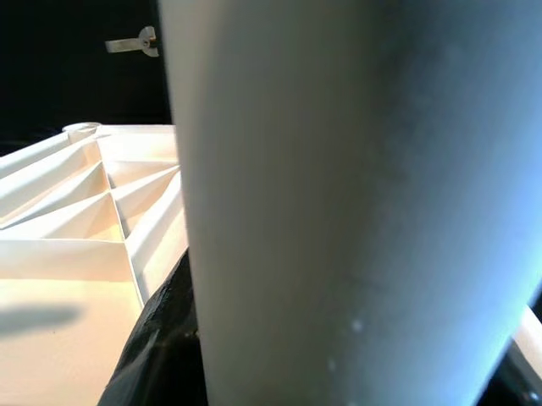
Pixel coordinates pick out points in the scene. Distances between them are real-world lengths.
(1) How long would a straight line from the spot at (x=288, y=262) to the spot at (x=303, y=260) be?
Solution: 0.2 centimetres
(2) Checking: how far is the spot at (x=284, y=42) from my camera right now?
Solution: 4.1 centimetres
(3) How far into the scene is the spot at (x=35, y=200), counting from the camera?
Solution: 34.1 centimetres
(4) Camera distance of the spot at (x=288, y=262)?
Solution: 5.0 centimetres
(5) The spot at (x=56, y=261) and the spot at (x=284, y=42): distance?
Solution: 25.2 centimetres
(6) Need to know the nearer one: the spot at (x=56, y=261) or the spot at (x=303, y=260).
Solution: the spot at (x=303, y=260)
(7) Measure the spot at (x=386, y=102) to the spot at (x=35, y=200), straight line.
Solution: 39.2 centimetres
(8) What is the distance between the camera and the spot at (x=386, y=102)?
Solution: 4.0 centimetres
